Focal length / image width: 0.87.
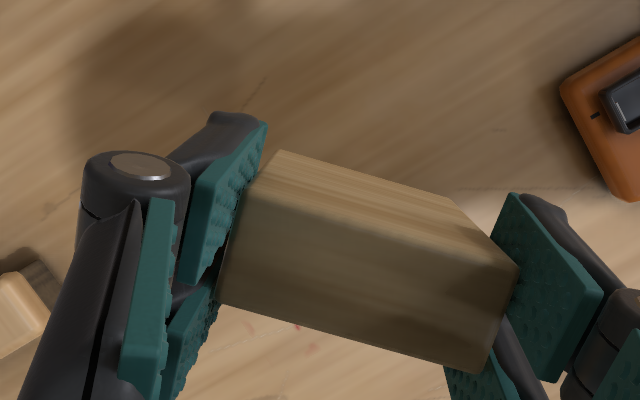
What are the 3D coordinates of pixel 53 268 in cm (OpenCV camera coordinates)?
(-12.6, 3.2, 26.3)

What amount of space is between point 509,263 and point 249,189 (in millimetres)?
55

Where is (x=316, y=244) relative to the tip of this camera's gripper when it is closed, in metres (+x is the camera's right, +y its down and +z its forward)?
(-0.010, -0.009, -0.015)

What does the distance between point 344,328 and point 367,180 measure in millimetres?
60

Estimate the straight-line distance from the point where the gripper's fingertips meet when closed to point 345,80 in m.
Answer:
0.134

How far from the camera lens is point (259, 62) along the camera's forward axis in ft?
0.792

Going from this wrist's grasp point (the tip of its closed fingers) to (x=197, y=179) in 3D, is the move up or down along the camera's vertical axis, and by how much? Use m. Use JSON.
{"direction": "up", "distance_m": 0.021}

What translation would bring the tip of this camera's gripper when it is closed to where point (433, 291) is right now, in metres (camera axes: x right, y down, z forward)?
(0.014, 0.001, -0.013)

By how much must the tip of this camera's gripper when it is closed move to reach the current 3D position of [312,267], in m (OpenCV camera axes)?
(-0.011, -0.004, -0.014)

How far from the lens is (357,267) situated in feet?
0.374

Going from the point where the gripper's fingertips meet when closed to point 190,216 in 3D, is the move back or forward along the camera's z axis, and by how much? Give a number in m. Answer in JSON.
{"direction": "back", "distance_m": 0.036}

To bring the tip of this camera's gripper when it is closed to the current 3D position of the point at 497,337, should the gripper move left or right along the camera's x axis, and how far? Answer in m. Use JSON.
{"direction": "right", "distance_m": 0.032}

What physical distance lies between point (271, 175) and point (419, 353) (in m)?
0.052

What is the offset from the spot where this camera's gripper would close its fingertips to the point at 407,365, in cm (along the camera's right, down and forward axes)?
(3.3, 6.2, 14.2)

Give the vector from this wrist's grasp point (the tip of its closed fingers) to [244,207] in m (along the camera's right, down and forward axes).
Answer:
(-0.024, -0.016, -0.016)

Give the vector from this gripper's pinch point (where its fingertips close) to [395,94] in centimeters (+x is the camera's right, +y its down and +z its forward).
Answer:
(2.4, -6.4, 11.5)

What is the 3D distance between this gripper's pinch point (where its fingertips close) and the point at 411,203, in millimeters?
31

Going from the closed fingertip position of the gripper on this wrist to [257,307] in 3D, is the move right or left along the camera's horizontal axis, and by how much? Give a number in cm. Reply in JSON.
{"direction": "left", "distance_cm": 2.2}

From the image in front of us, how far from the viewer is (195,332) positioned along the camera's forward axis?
0.108m

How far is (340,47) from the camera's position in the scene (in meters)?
0.239
